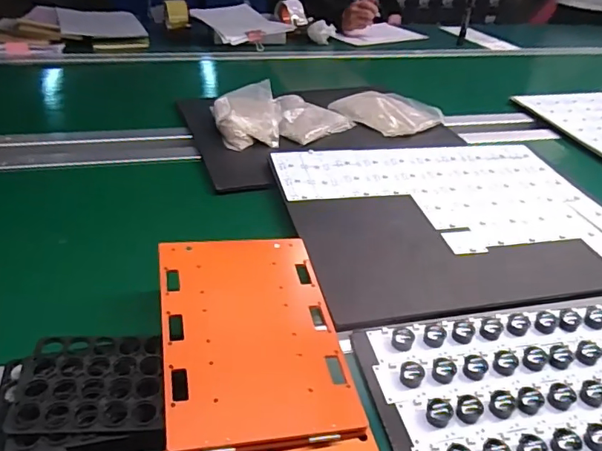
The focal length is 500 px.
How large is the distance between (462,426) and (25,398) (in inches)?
15.03

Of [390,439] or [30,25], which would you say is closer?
[390,439]

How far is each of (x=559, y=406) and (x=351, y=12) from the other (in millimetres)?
1275

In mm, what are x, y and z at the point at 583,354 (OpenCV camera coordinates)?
(289, 133, 531)

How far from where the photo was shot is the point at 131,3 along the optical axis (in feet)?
8.129

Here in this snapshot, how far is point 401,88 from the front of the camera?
7.726 ft

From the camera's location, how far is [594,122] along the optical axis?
104.7 cm

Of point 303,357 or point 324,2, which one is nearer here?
point 303,357

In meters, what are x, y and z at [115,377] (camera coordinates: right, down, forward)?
(-0.165, 0.135, 0.440)

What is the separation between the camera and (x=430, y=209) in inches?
28.68

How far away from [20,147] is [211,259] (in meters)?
0.501

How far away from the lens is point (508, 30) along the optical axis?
2.372 meters

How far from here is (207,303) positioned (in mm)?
480

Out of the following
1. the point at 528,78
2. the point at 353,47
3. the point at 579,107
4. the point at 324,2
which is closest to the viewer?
the point at 579,107

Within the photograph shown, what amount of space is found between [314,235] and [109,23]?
0.992 metres

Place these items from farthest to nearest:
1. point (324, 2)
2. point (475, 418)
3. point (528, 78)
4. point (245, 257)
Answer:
point (528, 78), point (324, 2), point (245, 257), point (475, 418)

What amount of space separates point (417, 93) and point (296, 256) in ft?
6.535

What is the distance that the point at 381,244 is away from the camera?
0.664 metres

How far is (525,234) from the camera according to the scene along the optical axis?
70.0 cm

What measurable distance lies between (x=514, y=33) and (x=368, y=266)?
2.094 m

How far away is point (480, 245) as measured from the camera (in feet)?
2.207

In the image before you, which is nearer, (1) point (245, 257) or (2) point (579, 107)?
(1) point (245, 257)

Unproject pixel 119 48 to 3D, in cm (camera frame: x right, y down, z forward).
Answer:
(-46.9, -45.6, 127.2)
